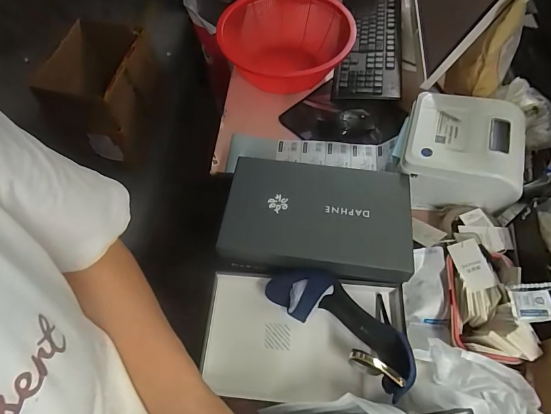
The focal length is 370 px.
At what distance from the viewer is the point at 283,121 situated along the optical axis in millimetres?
809

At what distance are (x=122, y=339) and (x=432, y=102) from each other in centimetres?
62.3

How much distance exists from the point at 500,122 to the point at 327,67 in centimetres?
32.5

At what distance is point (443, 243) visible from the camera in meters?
0.610

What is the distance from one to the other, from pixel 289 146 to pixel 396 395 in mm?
490

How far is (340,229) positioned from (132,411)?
38.0 centimetres

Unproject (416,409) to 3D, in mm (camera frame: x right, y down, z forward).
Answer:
(186, 268, 500)

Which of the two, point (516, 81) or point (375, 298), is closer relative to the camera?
point (375, 298)

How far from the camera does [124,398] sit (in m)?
0.314

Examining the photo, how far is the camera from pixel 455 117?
2.120 ft

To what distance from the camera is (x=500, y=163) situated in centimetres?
58.0

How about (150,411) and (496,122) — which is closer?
(150,411)

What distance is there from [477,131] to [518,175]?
9.7 centimetres

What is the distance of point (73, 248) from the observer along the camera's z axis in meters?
0.310

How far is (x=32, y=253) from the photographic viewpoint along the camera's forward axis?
0.240 metres

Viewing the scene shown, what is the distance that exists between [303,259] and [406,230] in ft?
0.545

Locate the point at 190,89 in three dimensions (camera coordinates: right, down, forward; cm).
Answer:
(-34.1, -47.5, 148.1)

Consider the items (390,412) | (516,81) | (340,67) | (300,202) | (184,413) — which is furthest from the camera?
(340,67)

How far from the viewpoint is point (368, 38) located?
0.925 m

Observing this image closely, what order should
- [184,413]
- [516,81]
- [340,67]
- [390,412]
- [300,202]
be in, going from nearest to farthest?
[184,413], [390,412], [300,202], [516,81], [340,67]

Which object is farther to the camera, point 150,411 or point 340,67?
point 340,67

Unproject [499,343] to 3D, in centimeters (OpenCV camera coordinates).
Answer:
(29.7, 18.0, 50.0)

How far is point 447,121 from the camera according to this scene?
0.644 metres
